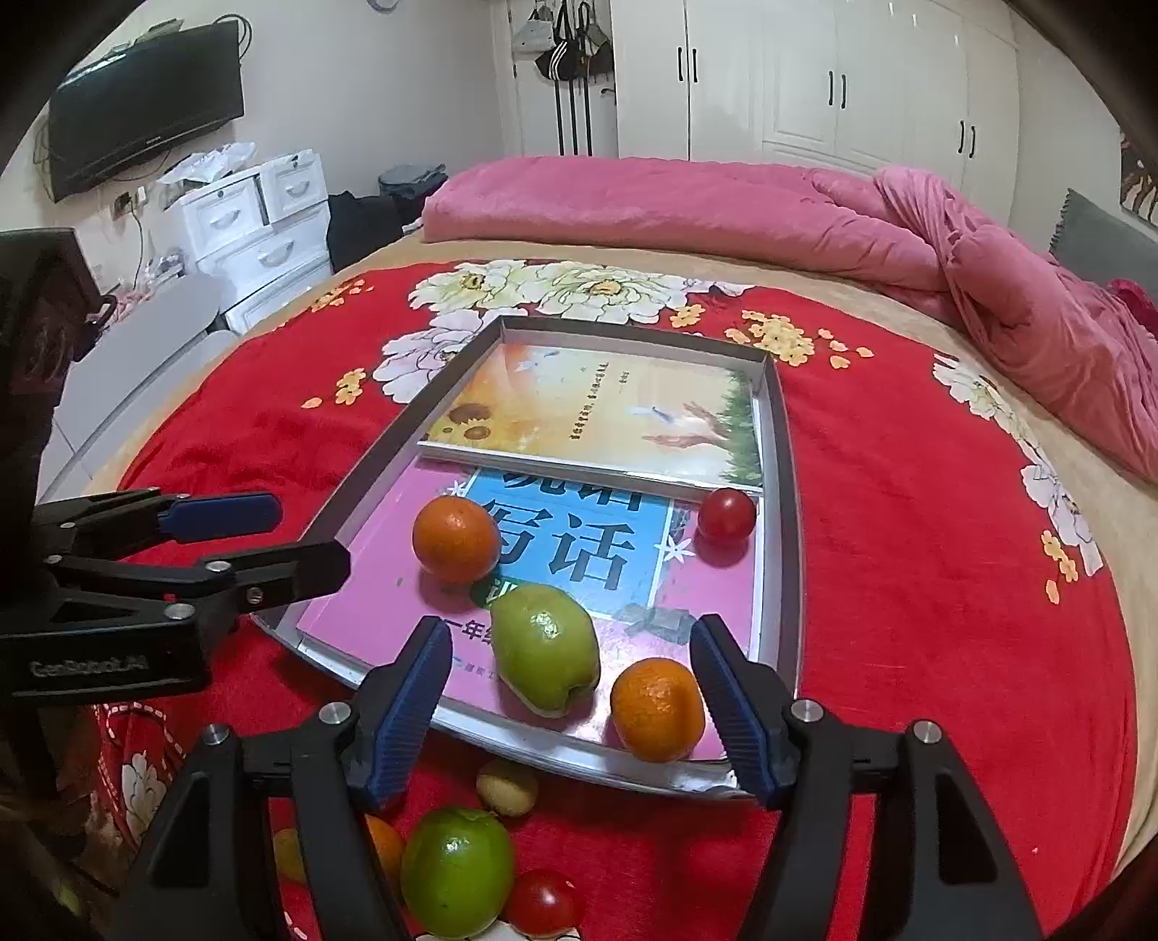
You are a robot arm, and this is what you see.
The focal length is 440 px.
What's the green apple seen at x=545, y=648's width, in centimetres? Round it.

4 centimetres

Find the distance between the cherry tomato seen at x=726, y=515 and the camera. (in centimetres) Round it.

20 centimetres

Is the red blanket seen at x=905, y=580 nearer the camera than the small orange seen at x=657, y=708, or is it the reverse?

the small orange

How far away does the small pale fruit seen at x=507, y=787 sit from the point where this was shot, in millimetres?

132 millimetres

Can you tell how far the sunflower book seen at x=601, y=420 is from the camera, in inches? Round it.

11 inches

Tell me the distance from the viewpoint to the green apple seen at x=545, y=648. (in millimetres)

146 millimetres

